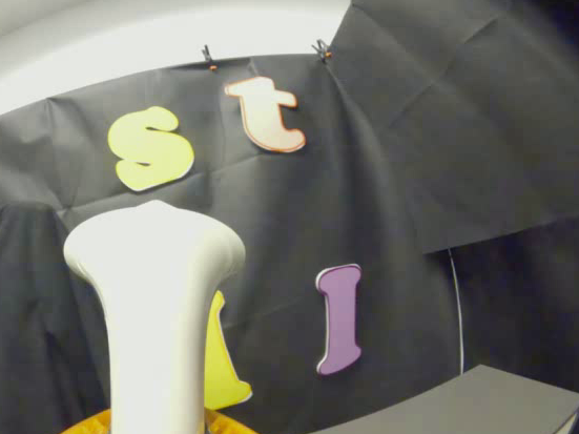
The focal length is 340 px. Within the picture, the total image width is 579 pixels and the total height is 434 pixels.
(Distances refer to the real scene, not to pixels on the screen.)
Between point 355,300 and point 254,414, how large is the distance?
40.0 centimetres

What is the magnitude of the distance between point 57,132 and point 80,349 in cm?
79.4

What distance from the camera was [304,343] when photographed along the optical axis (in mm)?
751

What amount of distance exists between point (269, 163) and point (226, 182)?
0.405 feet

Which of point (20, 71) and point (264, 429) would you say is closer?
point (264, 429)

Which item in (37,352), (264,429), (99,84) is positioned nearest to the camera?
(37,352)

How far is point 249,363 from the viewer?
70.3 centimetres

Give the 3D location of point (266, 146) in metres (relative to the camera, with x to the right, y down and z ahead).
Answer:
(-0.049, -0.207, 0.860)

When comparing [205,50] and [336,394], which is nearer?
[336,394]

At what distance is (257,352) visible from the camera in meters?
0.715

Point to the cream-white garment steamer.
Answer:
(153,356)

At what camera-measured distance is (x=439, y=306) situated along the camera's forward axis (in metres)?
0.838

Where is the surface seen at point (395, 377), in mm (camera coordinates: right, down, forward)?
(326, 452, 785)

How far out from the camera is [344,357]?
0.767 meters

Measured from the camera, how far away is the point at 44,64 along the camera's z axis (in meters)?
1.054

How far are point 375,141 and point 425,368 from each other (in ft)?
2.318

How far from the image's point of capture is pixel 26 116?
2.474ft

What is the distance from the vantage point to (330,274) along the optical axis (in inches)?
31.95
